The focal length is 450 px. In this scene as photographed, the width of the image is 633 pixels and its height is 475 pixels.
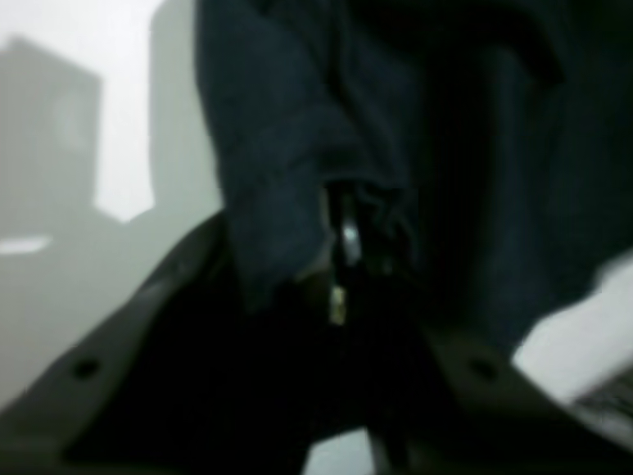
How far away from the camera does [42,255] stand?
123 mm

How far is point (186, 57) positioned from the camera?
11.6cm

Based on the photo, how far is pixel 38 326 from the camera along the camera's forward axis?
130 mm

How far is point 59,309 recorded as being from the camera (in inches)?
5.13

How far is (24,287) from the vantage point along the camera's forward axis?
0.406 feet

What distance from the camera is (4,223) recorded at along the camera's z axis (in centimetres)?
11.5

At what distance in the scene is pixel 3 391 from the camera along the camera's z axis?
13.3cm

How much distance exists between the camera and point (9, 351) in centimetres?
12.9

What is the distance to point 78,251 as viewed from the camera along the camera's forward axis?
0.414 feet
